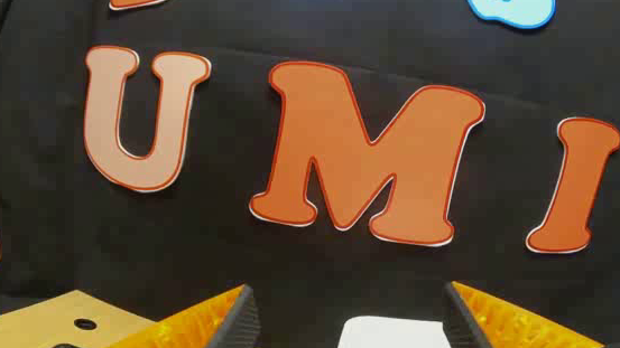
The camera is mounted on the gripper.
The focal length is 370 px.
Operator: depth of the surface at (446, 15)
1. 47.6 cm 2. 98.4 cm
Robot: 1.
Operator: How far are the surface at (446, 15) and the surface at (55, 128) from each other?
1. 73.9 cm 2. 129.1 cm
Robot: 1.
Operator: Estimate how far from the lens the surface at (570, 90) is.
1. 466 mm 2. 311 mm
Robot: 1.
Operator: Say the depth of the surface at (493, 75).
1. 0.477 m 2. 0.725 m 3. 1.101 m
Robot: 1.
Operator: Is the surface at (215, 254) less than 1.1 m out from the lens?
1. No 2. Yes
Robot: 2.
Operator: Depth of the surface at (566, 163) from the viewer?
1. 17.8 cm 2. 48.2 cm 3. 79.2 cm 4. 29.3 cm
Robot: 2.
